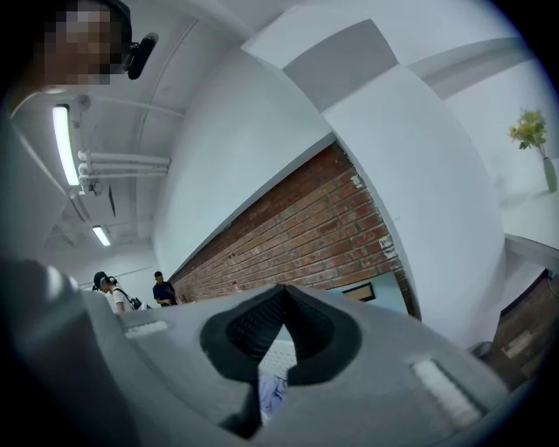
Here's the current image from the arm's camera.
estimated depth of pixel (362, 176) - 49.1cm
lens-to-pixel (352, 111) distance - 35.4cm
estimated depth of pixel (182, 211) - 132.3cm
